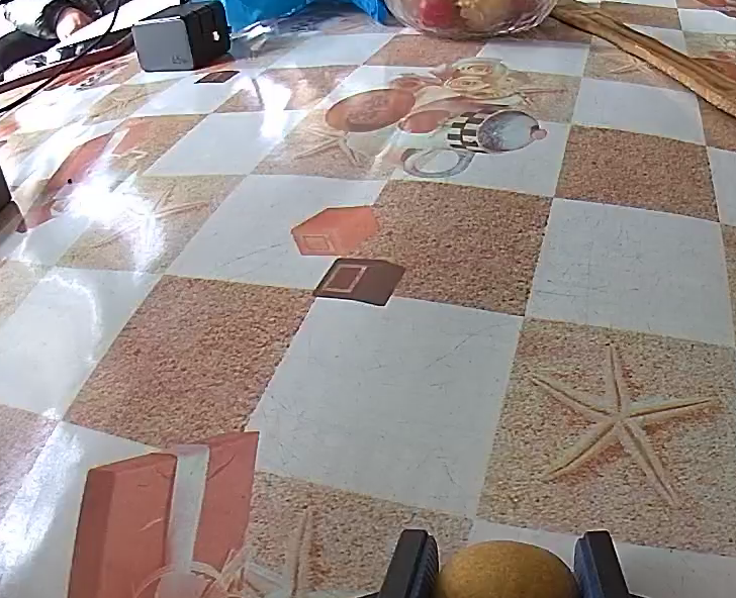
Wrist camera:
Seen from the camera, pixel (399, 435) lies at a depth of 15.0 centimetres.
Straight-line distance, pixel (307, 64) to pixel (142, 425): 27.3 centimetres.
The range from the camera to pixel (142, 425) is 16.6 centimetres.
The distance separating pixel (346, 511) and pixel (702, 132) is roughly 23.5 centimetres.
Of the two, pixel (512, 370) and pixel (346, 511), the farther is pixel (512, 370).
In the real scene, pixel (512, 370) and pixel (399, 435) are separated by 3.5 centimetres, point to point.
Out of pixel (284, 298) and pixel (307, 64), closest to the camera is pixel (284, 298).
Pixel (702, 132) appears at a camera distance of 25.4 centimetres.
